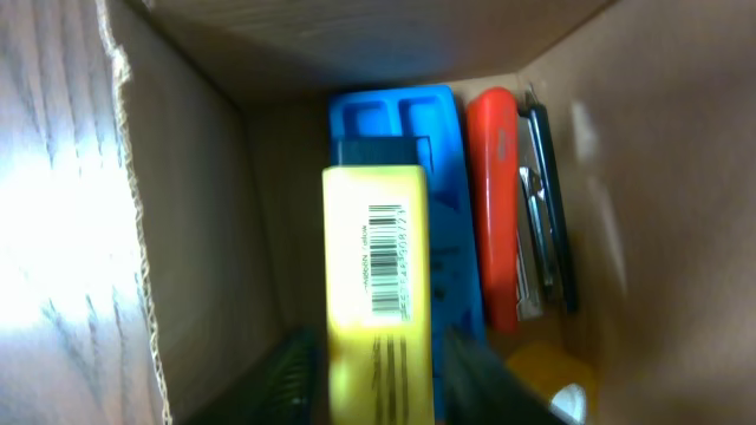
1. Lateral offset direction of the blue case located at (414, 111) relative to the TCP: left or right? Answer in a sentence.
The lateral correction needed for the blue case located at (414, 111) is to the right.
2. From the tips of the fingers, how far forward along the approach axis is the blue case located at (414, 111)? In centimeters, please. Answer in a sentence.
To be level with the blue case located at (414, 111), the gripper must still advance 9.0cm.
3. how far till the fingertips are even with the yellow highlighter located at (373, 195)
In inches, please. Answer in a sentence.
Moving straight along its axis, the tool tip reaches the level of the yellow highlighter located at (373, 195) after 0.2in.
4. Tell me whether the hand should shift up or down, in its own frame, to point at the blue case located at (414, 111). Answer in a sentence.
For pointing at the blue case located at (414, 111), the required vertical shift in the tool frame is up.
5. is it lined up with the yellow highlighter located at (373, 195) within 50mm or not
yes
